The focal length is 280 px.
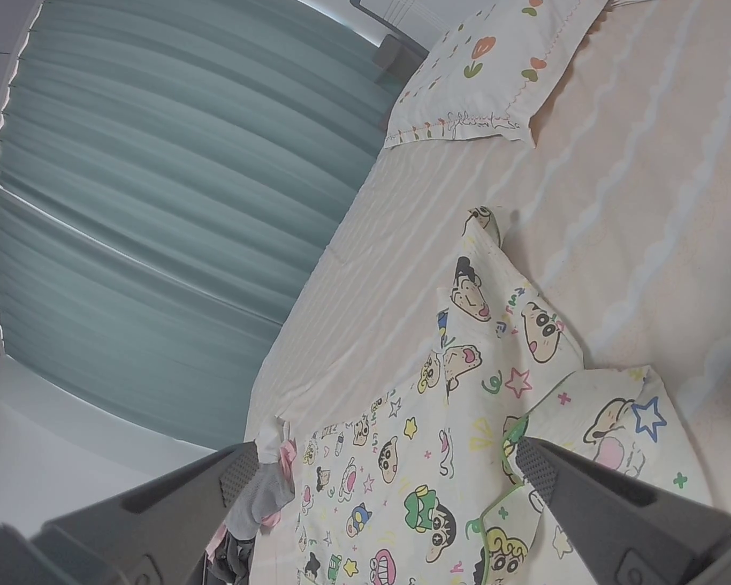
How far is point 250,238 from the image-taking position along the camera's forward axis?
1474 mm

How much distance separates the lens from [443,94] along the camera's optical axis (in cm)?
42.7

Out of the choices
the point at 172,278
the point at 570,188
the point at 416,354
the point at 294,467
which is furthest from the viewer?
the point at 172,278

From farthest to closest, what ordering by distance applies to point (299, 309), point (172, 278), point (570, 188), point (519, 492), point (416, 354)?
point (172, 278) > point (299, 309) > point (416, 354) > point (570, 188) > point (519, 492)

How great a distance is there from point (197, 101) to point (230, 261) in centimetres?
87.5

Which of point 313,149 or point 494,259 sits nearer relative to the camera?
point 494,259

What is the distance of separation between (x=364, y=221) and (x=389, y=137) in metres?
0.310

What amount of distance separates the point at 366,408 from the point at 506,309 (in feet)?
0.834

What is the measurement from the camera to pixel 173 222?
4.415 feet

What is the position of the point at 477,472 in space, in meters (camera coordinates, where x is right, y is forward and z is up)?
(0.074, 0.155, -0.121)

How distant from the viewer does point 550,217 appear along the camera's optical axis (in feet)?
0.767

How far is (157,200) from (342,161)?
103.7 centimetres

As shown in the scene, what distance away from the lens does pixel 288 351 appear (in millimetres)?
1078

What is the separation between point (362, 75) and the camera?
4.034 ft

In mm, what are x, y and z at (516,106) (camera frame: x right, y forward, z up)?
(187, 284, 239)

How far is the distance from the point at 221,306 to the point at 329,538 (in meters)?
1.573

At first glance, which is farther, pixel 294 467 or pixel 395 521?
pixel 294 467

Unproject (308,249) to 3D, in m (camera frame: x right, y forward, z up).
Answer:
(-0.323, 1.553, 0.246)

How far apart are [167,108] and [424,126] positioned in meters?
1.348

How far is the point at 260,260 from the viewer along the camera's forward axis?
1541 mm

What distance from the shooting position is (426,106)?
53.9 cm

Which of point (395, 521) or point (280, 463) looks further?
point (280, 463)

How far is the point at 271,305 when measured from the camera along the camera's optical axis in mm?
1672
